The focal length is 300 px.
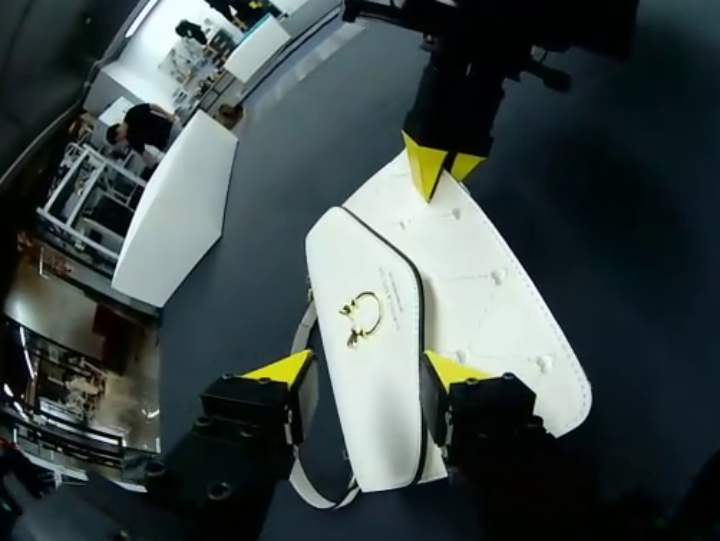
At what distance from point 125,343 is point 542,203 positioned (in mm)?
4865

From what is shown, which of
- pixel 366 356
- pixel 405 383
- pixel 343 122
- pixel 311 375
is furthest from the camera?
pixel 343 122

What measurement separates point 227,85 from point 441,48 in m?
5.67

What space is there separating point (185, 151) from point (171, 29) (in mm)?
5273

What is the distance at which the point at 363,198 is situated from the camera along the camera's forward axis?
218mm

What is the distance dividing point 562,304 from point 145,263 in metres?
0.65

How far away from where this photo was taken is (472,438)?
6.8 centimetres

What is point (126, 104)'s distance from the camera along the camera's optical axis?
132.46 inches

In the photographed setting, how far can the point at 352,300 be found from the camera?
185 mm

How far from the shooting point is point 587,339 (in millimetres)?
137

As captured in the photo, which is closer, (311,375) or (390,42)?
(311,375)

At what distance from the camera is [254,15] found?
3.00 metres

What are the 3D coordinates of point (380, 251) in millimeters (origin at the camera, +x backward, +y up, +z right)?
(-182, 11, 12)

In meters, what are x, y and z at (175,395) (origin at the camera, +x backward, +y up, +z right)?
(-0.420, -0.219, -0.315)

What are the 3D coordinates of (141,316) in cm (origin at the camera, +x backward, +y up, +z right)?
(-289.4, -59.3, -258.7)

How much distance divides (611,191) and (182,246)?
1.998 feet

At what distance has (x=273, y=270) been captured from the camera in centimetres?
35.6

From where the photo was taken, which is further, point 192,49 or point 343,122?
point 192,49

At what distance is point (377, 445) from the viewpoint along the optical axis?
0.456 feet

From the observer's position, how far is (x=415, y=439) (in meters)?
0.13

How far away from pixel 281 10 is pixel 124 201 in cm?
349.4

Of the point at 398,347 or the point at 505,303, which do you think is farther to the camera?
the point at 398,347

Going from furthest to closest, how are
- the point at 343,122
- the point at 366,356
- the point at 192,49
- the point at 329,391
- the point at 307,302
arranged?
the point at 192,49
the point at 343,122
the point at 307,302
the point at 329,391
the point at 366,356
